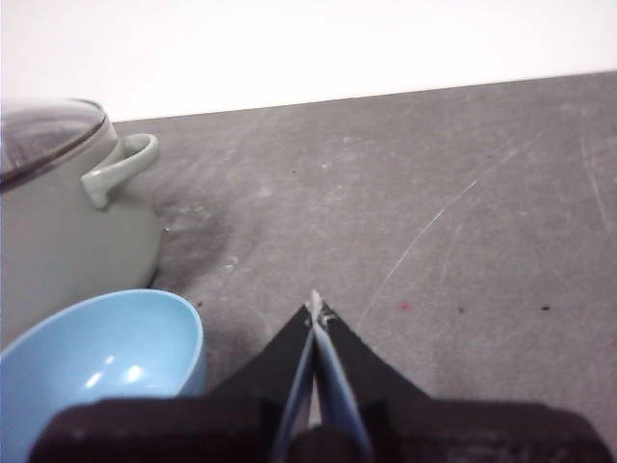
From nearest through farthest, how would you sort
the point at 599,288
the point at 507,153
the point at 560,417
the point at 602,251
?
the point at 560,417
the point at 599,288
the point at 602,251
the point at 507,153

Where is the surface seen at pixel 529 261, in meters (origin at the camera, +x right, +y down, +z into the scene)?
(0.160, 0.024, 0.328)

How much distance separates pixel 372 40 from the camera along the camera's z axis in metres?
0.691

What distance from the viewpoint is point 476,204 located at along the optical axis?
40.6 cm

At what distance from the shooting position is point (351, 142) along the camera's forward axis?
1.923ft

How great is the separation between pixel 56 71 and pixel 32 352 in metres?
0.735

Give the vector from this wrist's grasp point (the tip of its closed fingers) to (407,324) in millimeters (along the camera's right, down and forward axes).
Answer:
(62, 38, 160)

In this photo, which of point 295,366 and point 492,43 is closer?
point 295,366

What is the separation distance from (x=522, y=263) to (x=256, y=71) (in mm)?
576

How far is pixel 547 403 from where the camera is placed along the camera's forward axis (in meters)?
0.232

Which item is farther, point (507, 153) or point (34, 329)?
point (507, 153)

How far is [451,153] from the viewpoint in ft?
1.661

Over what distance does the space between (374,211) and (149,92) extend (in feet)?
1.878

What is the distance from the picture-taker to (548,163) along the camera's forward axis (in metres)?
0.451

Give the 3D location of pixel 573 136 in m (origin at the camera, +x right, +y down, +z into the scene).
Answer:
(0.291, -0.106, 0.495)

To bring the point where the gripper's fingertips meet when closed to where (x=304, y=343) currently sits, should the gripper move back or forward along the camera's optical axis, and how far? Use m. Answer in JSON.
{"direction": "back", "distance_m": 0.031}

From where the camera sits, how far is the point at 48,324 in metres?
0.262

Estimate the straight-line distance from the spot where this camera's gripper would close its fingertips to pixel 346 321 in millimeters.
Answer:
177

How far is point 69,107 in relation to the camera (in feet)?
1.225

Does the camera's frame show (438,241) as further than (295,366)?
Yes

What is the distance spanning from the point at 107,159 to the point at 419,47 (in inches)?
21.46

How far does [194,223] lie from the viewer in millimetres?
461

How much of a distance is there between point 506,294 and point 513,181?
16.9 centimetres

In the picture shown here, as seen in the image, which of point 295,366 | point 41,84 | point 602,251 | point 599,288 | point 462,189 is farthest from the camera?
point 41,84

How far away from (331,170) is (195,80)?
396 mm

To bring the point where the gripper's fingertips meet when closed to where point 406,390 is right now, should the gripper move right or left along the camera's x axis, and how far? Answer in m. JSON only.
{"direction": "right", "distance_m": 0.017}

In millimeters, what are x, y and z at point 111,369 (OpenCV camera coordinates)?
(-130, 89, 278)
